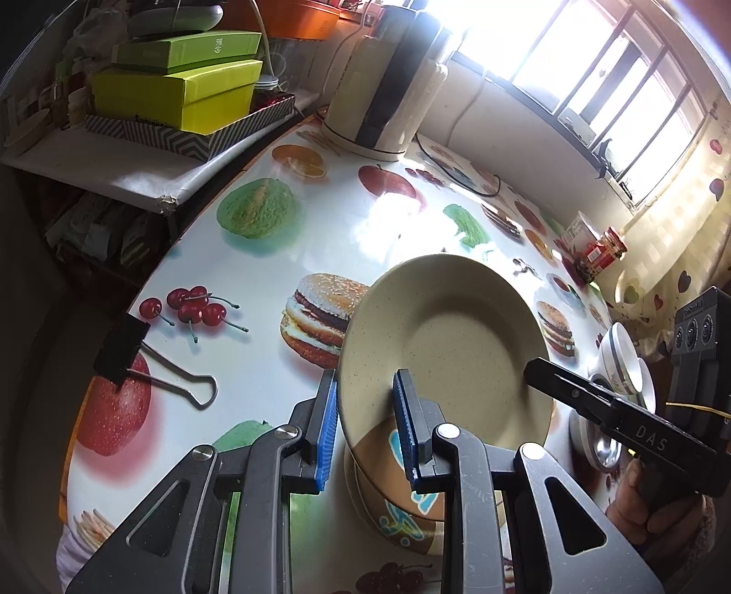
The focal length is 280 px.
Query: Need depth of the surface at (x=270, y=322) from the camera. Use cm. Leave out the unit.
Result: 19.2
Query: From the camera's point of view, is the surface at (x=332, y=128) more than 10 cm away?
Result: yes
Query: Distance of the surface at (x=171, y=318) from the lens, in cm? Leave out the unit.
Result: 16.3
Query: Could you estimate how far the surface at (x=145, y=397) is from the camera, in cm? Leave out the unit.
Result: 13.1
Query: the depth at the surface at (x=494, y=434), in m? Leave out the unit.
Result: 0.134
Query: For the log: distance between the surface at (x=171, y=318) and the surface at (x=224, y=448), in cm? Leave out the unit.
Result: 9.5
